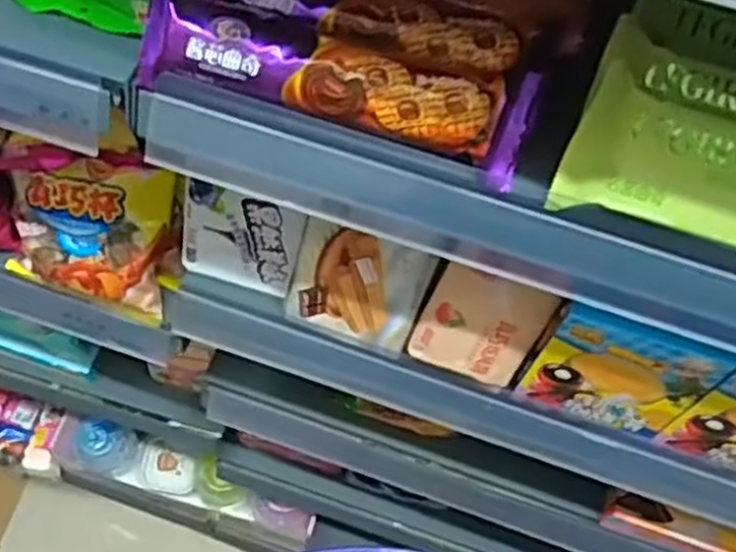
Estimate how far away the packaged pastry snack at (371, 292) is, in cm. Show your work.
Edge pixels: (295, 265), (419, 306)
Real span ≈ 10.3 cm
Span in pixels = √((419 - 295)² + (306 - 265)²) = 131 px
Focal length ≈ 790 px
Depth = focal length · real span / span in pixels = 790 · 10.3 / 131 = 62.1 cm
